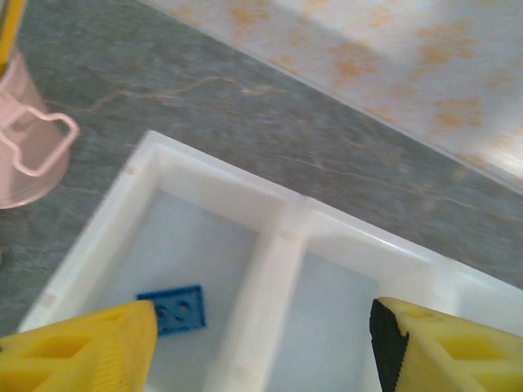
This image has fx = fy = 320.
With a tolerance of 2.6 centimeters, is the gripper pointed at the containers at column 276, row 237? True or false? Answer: false
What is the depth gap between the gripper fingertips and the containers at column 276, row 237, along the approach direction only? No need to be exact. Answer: 0.12 meters
